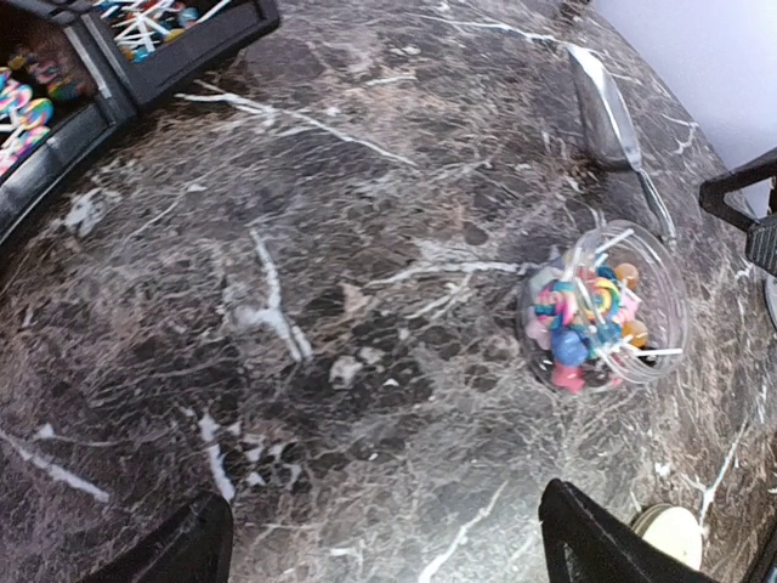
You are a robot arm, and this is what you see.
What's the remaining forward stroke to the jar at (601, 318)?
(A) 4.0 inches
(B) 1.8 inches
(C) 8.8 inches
A

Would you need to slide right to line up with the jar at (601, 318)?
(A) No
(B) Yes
B

